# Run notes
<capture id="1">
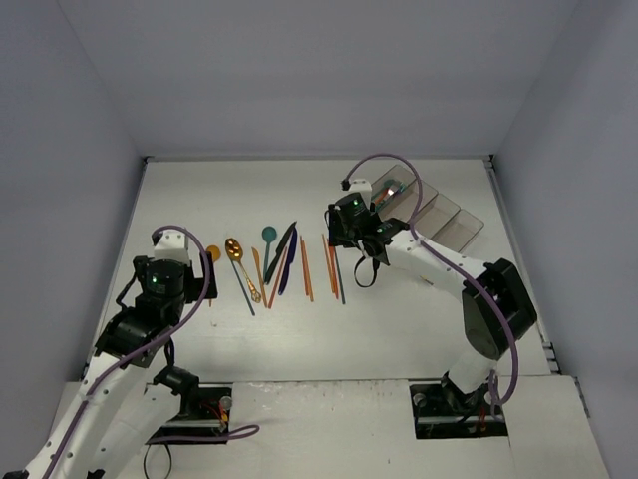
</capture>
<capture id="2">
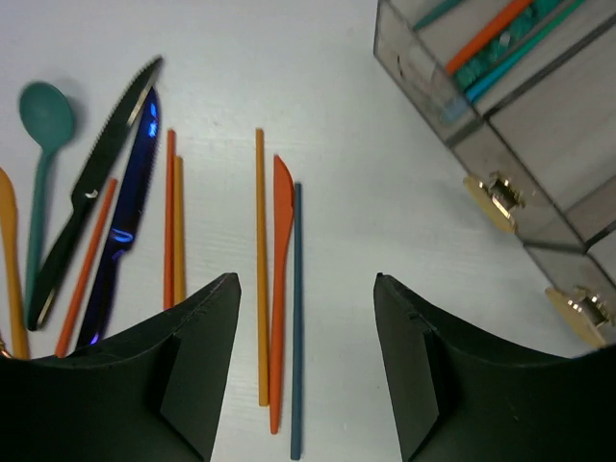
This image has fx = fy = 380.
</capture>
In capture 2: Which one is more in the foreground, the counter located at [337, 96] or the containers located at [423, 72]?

containers

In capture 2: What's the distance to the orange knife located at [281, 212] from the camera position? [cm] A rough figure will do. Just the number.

26

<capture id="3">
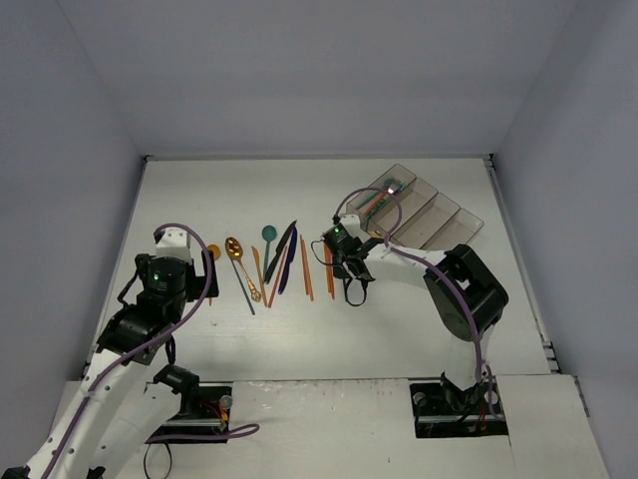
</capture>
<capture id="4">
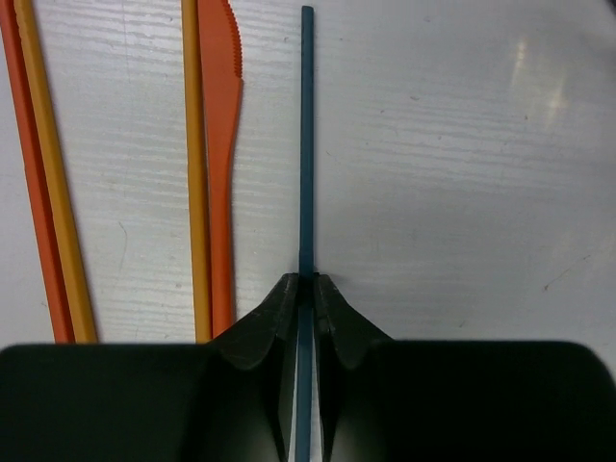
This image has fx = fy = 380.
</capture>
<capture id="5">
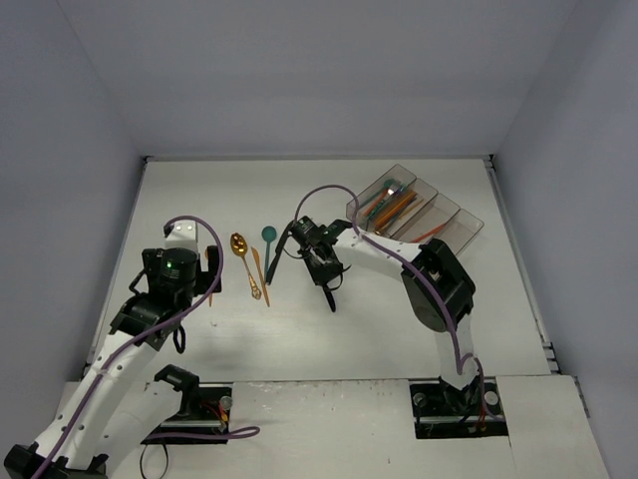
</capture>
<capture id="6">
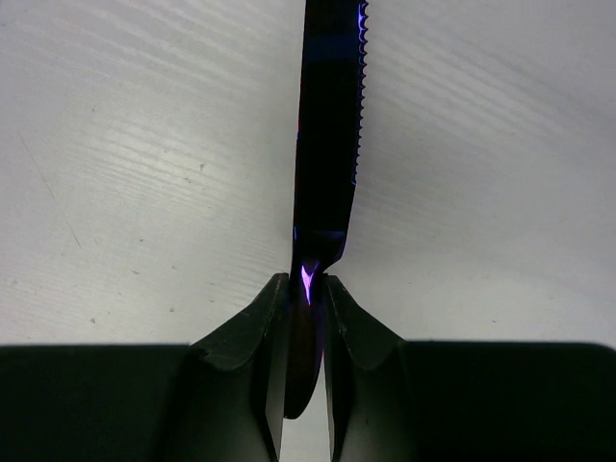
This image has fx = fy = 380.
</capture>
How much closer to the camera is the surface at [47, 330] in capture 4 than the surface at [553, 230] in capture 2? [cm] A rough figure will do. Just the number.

3

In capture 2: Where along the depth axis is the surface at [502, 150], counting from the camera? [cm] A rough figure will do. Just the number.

18

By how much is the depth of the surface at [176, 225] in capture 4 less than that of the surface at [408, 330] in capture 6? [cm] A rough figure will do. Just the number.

4

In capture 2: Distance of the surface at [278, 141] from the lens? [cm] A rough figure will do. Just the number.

26

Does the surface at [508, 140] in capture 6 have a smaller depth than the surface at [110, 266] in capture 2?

yes

